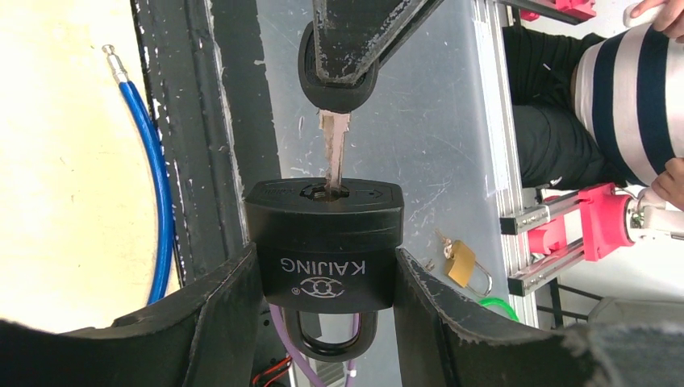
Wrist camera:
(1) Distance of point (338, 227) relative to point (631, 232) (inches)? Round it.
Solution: About 33in
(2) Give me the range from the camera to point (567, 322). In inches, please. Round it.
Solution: About 85in
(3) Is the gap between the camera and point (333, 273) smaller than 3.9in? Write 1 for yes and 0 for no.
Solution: 0
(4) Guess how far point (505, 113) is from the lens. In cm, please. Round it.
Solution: About 63cm
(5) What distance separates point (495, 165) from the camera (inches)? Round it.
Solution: About 24in
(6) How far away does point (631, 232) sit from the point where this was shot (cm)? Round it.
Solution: About 70cm
